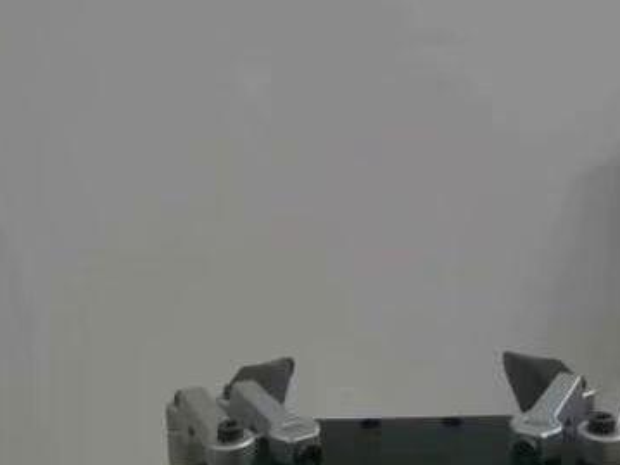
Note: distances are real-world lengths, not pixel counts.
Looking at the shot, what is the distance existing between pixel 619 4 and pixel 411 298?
46.5cm

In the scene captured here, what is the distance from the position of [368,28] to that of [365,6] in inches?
1.08

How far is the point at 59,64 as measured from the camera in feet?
2.061

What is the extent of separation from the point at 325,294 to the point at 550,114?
13.51 inches

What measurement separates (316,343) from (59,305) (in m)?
0.254

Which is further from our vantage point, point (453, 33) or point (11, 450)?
point (453, 33)

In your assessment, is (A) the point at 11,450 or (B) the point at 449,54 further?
(B) the point at 449,54

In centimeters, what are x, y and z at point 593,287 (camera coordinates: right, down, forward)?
(32.9, 6.4, 62.3)

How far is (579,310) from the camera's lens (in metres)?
0.618

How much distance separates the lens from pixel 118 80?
62.7 centimetres

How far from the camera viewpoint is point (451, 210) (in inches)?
24.61

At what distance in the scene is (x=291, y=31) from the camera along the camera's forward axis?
0.645m

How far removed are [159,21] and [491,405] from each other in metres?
0.547

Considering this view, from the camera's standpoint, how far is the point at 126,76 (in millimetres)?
628

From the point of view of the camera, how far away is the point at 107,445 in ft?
1.875

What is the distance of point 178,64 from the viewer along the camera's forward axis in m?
0.633

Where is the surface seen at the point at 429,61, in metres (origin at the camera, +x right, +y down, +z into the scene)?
(0.139, -0.198, 0.651)

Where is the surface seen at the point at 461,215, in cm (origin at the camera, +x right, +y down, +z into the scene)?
(17.2, -1.9, 62.6)

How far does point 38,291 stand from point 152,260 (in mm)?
111

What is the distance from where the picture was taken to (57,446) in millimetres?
570
